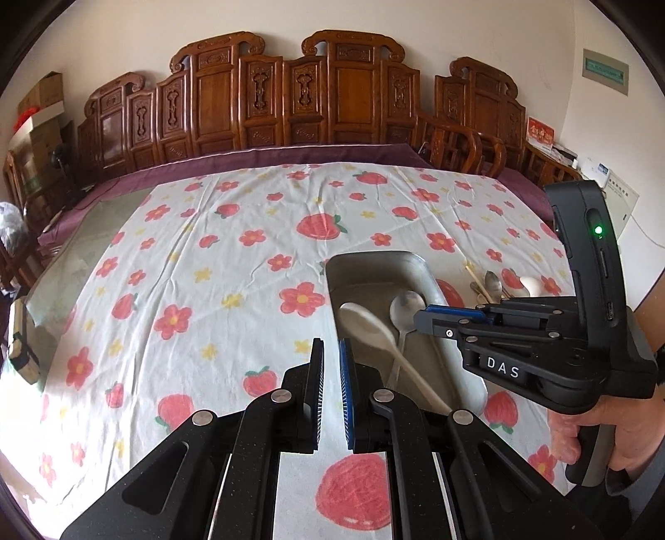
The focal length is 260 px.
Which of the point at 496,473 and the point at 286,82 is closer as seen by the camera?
the point at 496,473

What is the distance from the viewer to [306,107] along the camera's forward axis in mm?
1031

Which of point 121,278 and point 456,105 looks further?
point 456,105

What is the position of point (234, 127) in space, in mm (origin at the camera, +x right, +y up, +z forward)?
(-485, 772, 1036)

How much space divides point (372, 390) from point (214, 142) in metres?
1.380

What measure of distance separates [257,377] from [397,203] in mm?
423

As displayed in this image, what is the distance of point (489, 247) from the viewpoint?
41.6 cm

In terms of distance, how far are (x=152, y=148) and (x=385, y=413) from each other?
1.569 m

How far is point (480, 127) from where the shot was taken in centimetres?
110.7

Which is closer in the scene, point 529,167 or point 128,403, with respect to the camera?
point 128,403

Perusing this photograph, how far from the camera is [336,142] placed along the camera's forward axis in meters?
1.146

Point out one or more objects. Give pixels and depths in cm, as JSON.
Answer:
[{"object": "strawberry-print cloth", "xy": [187, 258], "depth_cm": 36.2}]

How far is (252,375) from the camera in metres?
0.242

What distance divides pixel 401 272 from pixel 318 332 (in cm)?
13.0

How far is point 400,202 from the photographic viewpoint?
1.635 ft

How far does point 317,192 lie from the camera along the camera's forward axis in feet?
1.689

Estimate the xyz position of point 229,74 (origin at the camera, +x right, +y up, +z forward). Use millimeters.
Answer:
(-509, 1029, 874)

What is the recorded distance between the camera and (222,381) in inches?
9.22
